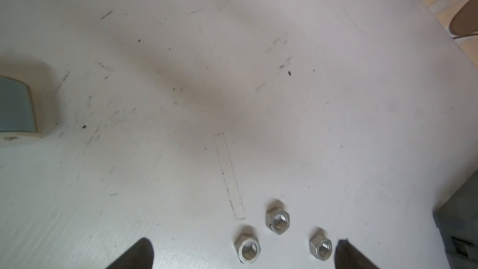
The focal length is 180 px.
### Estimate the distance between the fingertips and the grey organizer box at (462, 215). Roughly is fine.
Roughly 16 inches.

